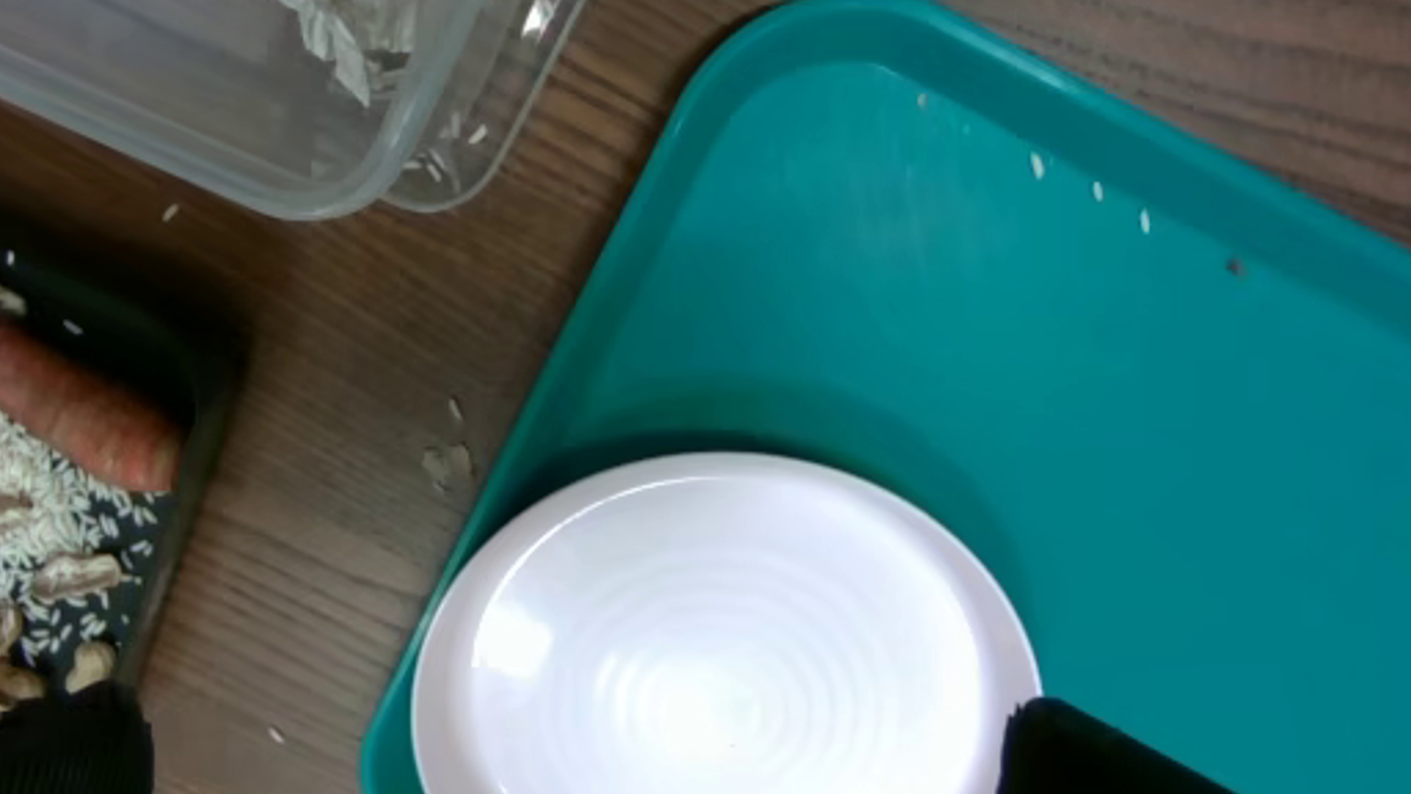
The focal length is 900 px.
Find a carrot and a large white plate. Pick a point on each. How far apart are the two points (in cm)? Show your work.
Carrot: pixel (84, 412), depth ≈ 25.0 cm
Large white plate: pixel (726, 671), depth ≈ 28.5 cm
Gap across the image ≈ 20.3 cm
Depth gap = 28.5 - 25.0 = 3.5 cm
Straight-line distance = √(gap across the image² + depth gap²) = √(20.3² + 3.5²) = 20.6 cm
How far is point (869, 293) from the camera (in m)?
0.250
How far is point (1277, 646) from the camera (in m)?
0.267
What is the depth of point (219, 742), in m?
0.314
